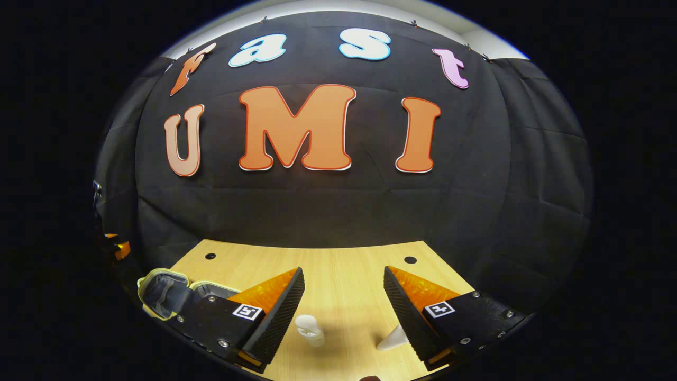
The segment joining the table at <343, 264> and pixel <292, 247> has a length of 22.2 centimeters.
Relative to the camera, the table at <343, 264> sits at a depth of 56.4 centimeters.
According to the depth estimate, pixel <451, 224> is 64.8 centimeters from the camera.
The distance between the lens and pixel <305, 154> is 47.1 centimeters.
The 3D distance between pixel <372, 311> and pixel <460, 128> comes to 76.5 centimeters.
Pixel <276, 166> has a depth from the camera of 47.9 centimeters.
